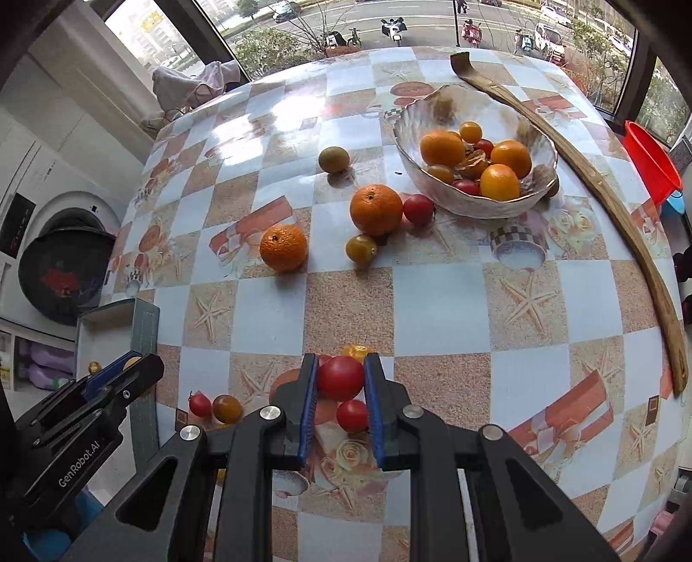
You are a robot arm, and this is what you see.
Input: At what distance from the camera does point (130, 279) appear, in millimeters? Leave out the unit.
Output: 285
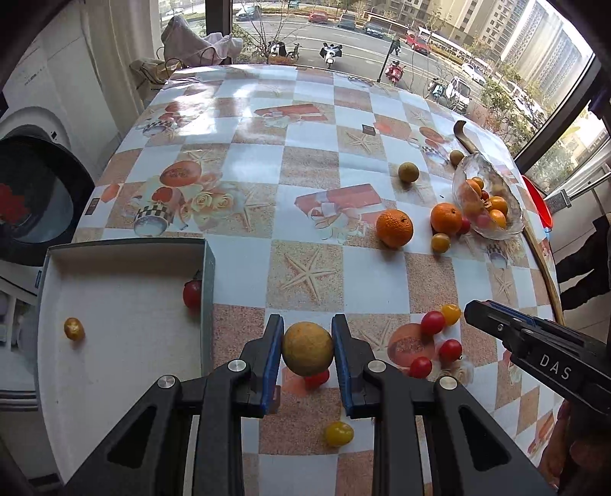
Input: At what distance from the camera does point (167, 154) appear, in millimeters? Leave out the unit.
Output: 237
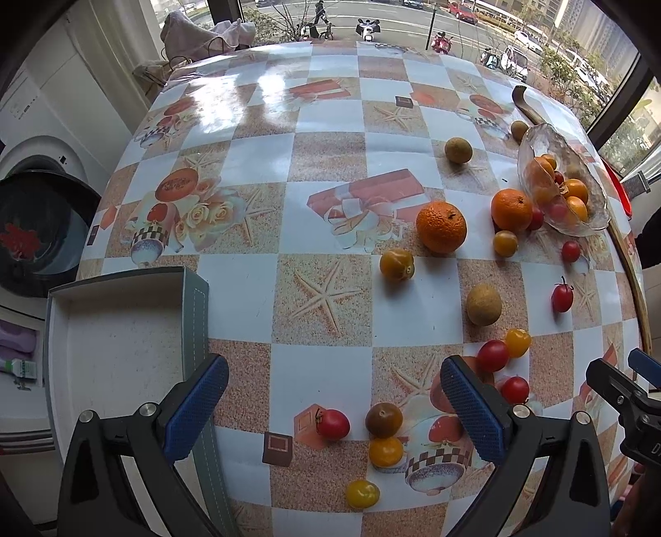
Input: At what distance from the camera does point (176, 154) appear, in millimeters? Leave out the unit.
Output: 216
